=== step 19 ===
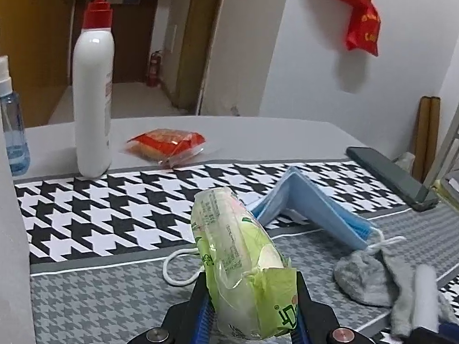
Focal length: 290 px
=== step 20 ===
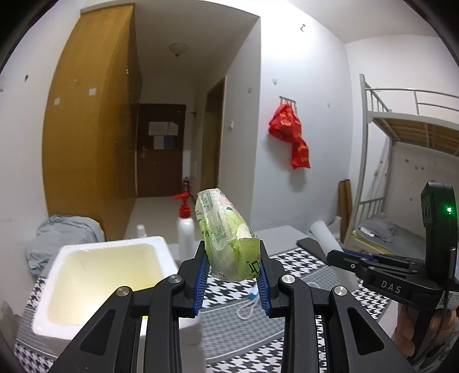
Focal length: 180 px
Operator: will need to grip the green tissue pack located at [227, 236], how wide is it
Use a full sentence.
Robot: Width-wise, the green tissue pack located at [227, 236] comes in at 2.9 cm.
